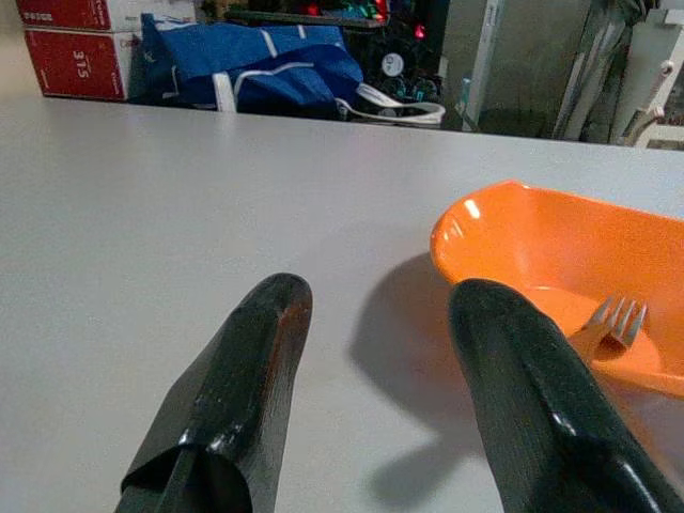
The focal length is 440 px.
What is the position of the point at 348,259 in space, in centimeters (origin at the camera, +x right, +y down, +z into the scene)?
(0.2, 0.3, 33.4)

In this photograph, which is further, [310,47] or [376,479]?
[310,47]

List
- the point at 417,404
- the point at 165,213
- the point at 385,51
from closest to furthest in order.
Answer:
1. the point at 417,404
2. the point at 165,213
3. the point at 385,51

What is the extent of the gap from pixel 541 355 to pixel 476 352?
0.061 feet

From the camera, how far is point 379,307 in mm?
284

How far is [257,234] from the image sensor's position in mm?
360

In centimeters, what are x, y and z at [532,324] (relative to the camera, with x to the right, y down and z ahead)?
(3.3, 1.2, 7.7)

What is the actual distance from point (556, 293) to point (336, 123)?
1.641 ft

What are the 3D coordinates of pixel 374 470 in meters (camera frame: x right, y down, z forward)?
(0.012, 0.093, 0.186)

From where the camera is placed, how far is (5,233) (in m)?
0.338

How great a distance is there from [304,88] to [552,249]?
56.9 centimetres

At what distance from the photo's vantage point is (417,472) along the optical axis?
0.186 meters

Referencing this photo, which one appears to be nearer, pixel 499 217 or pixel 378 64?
pixel 499 217

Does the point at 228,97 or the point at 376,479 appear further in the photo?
the point at 228,97

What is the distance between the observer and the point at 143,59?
78.2 centimetres

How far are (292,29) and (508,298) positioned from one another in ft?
2.692

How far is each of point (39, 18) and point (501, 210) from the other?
833 mm

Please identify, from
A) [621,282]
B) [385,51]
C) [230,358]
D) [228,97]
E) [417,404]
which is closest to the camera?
[230,358]

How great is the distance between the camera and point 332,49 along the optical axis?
753 mm

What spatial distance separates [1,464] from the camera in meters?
0.179

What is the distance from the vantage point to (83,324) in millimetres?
253

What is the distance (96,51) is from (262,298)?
2.802 ft

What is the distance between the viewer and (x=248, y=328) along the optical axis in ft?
0.244
